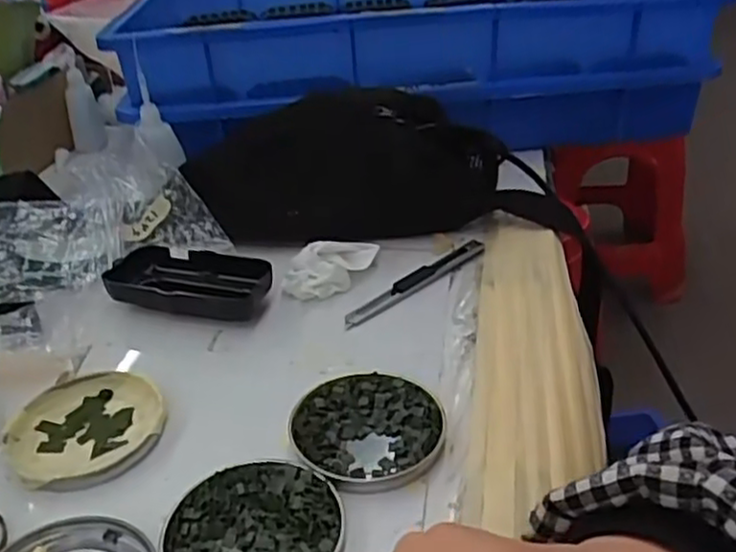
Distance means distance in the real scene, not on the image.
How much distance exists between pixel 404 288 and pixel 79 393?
21.3 centimetres

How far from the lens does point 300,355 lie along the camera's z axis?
0.44m

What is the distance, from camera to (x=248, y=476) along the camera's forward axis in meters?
0.34

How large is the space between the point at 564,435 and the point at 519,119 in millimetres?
382

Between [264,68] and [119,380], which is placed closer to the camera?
[119,380]

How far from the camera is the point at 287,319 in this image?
46.9 centimetres

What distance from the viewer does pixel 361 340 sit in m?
0.45

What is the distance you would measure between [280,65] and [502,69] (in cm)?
19.7

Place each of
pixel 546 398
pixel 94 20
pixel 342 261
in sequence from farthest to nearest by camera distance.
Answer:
pixel 94 20
pixel 342 261
pixel 546 398

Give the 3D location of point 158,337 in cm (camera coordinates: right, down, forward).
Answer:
(-13.6, 4.0, 46.6)

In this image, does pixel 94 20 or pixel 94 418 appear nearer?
pixel 94 418

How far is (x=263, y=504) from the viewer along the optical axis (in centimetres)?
33.2

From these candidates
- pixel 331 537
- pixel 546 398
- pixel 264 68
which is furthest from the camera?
pixel 264 68

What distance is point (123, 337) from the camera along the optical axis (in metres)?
0.46

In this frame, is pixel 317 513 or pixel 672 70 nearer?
pixel 317 513

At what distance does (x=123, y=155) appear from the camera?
0.58 m

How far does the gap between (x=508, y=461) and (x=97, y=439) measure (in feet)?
0.71

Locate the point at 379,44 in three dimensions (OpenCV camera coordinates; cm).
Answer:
(1.0, -19.4, 60.2)

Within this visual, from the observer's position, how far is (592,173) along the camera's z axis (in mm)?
2159

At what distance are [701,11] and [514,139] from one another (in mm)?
189

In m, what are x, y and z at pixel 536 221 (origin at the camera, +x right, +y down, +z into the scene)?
(0.132, -0.042, 0.562)

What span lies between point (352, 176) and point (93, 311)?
0.22m

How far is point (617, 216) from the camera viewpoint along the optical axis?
7.455ft
